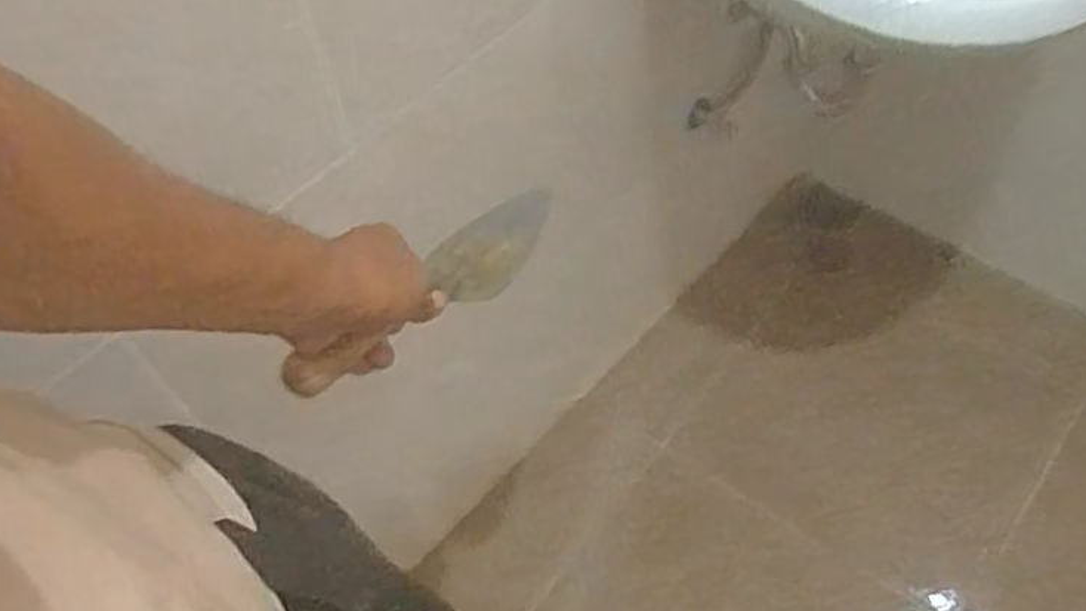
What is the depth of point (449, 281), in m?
0.643
